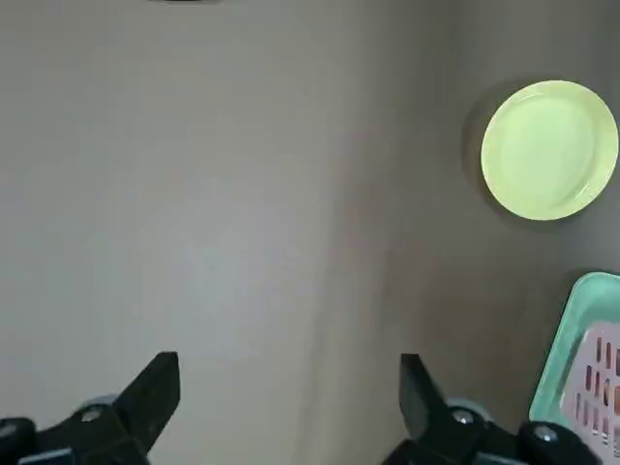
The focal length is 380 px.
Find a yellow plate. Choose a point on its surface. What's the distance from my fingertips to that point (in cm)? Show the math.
Where the fingertips would meet: pixel (291, 359), depth: about 15.6 cm
Yellow plate: pixel (549, 148), depth: about 51.8 cm
Ahead = object depth - fingertip depth = 51.8 - 15.6 = 36.2 cm
Right of the fingertips: about 34.0 cm
Down from the fingertips: about -17.5 cm
Total distance = sqrt(ahead^2 + right^2 + down^2) = sqrt(36.2^2 + 34.0^2 + (-17.5)^2) = 52.7 cm
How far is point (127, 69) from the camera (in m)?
0.508
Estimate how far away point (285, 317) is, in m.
0.557
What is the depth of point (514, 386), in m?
0.572
